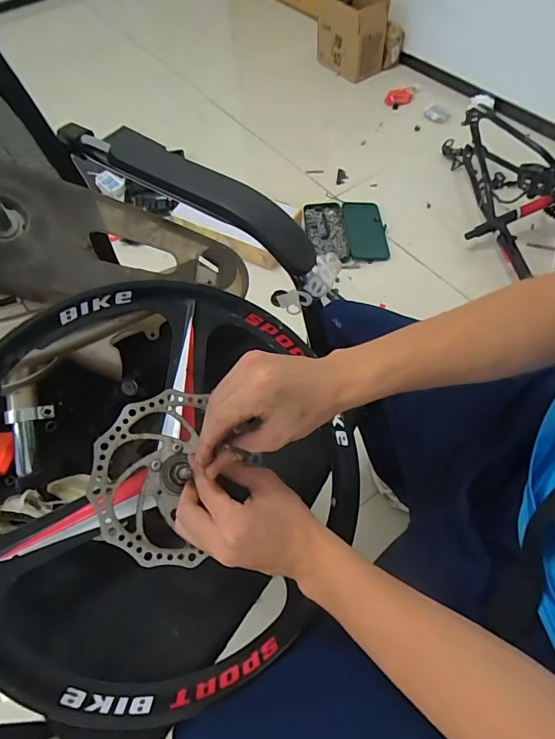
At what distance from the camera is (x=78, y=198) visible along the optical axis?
490mm

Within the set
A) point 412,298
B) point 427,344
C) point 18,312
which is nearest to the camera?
point 427,344

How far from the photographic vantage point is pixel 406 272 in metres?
1.246

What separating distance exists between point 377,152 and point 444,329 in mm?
1441

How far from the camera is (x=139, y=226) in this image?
51.6cm

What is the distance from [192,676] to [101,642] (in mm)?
89

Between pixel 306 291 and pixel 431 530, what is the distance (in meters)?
0.296

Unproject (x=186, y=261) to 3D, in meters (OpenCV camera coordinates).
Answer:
(-0.114, -0.135, 0.535)

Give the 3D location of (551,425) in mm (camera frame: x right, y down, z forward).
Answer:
(279, 57, 438)

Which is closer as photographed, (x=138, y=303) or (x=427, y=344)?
(x=427, y=344)

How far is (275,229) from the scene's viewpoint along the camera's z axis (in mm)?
458

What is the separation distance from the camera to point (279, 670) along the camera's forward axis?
414mm

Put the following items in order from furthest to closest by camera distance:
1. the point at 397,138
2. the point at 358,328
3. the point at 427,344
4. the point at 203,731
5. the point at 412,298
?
1. the point at 397,138
2. the point at 412,298
3. the point at 358,328
4. the point at 203,731
5. the point at 427,344

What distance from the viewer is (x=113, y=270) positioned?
19.51 inches

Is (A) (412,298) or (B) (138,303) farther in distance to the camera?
(A) (412,298)

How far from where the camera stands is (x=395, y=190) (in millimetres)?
1445

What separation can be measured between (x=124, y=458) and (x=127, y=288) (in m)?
0.180

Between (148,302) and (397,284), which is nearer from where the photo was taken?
(148,302)

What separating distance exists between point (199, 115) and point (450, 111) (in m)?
1.030

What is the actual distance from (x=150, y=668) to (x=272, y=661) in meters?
0.113

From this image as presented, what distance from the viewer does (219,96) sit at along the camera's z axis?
1.718 meters

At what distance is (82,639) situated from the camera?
39.7cm

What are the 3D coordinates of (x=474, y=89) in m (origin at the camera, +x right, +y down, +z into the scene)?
(0.757, -1.080, 1.627)
